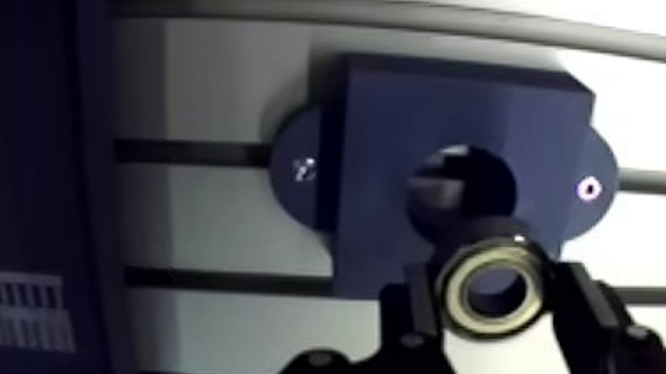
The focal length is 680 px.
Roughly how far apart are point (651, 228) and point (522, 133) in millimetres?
84

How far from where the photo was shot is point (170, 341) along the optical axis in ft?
0.841

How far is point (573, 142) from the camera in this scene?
197mm

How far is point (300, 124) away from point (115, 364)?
10.8 cm

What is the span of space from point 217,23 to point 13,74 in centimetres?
7.1

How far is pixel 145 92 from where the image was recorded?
21.5cm

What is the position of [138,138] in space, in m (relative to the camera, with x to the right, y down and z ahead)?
(-0.066, -0.017, 0.221)

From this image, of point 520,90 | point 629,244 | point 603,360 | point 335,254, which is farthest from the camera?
point 629,244

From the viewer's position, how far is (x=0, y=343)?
9.78 inches

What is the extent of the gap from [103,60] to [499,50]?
4.93 inches

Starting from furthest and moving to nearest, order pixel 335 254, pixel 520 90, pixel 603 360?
pixel 335 254 → pixel 520 90 → pixel 603 360

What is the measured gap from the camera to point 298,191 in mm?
219

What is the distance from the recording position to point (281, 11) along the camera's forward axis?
0.692 ft

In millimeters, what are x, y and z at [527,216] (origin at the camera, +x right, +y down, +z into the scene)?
(61, 9, 207)

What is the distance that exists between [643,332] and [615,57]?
11.4 centimetres

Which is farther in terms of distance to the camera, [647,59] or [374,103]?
[647,59]

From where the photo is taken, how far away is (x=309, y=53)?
211 millimetres

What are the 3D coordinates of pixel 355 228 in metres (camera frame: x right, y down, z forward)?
(0.007, 0.013, 0.208)

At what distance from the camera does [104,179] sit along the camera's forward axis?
0.211m

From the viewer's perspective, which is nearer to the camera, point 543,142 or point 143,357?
point 543,142

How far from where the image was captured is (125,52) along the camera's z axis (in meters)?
0.210

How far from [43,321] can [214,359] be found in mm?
70

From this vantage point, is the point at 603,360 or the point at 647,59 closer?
the point at 603,360
